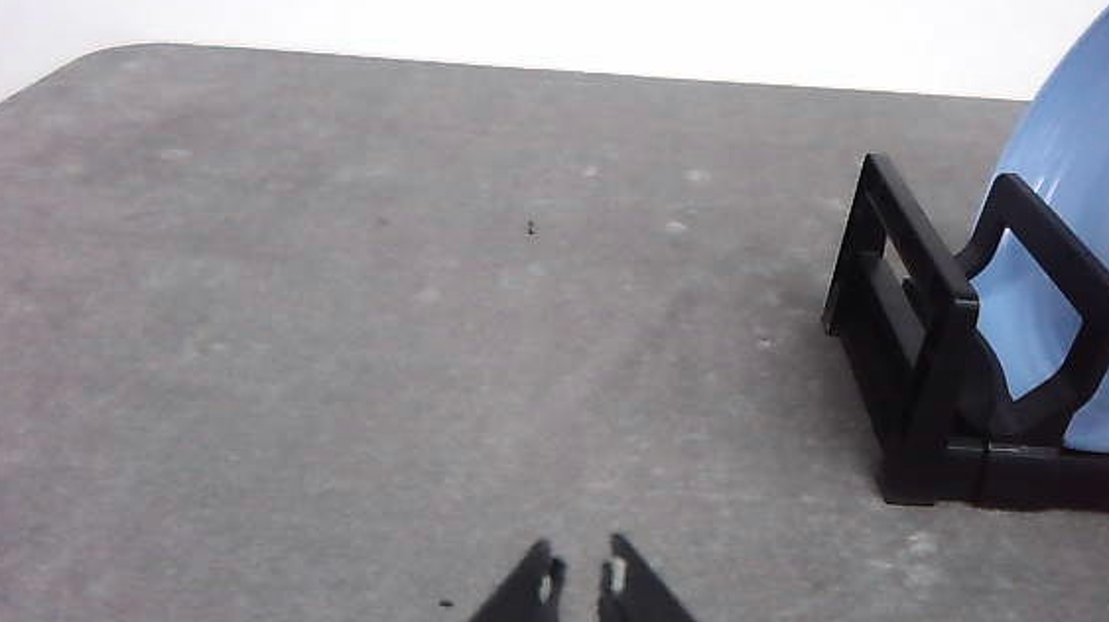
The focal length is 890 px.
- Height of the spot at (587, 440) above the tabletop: 0.0 centimetres
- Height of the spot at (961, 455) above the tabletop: 1.8 centimetres
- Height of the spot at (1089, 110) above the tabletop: 9.5 centimetres
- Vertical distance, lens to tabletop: 20.5 centimetres
